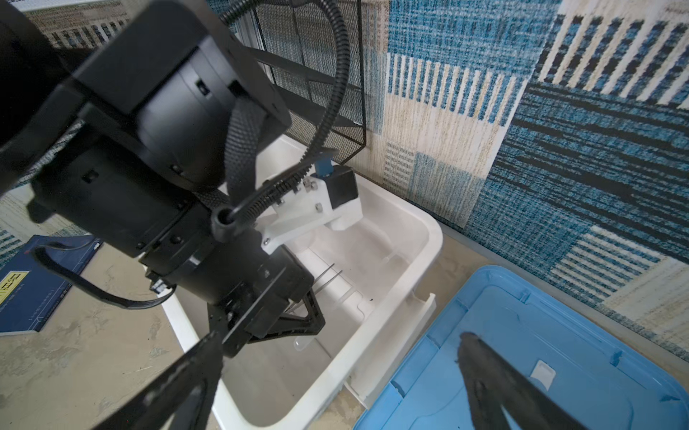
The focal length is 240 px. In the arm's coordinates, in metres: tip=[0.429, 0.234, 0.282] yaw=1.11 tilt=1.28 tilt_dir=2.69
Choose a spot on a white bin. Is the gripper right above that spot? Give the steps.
White bin: pixel (278, 386)
Where the gripper would land: below the picture
Gap right in the picture ~ -0.090 m
Gap up in the picture ~ 0.049 m
Picture right, in the arm's axes = (cos(yaw), sin(yaw)) = (cos(1.11), sin(1.11)) = (0.445, 0.896)
Picture up, in the arm's axes = (-sin(yaw), cos(yaw)) = (-0.896, 0.445)
Move = gap right * picture right + gap up * picture up = -0.090 * (0.445, 0.896) + 0.049 * (-0.896, 0.445) = (-0.084, -0.059) m
Target = tip + move = (0.429, 0.234) + (-0.084, -0.059) = (0.345, 0.175) m
Length of the move = sqrt((-0.084)**2 + (-0.059)**2) = 0.103 m
Lined up (within 0.02 m)? 0.103 >= 0.02, so no
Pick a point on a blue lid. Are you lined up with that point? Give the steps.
Blue lid: pixel (611, 388)
Where the gripper would land: below the picture
Gap right in the picture ~ 0.309 m
Gap up in the picture ~ 0.035 m
Picture right, in the arm's axes = (cos(yaw), sin(yaw)) = (cos(1.11), sin(1.11)) = (0.445, 0.896)
Picture up, in the arm's axes = (-sin(yaw), cos(yaw)) = (-0.896, 0.445)
Move = gap right * picture right + gap up * picture up = 0.309 * (0.445, 0.896) + 0.035 * (-0.896, 0.445) = (0.106, 0.292) m
Target = tip + move = (0.429, 0.234) + (0.106, 0.292) = (0.535, 0.526) m
Length of the move = sqrt(0.106**2 + 0.292**2) = 0.311 m
Lined up (within 0.02 m)? 0.311 >= 0.02, so no
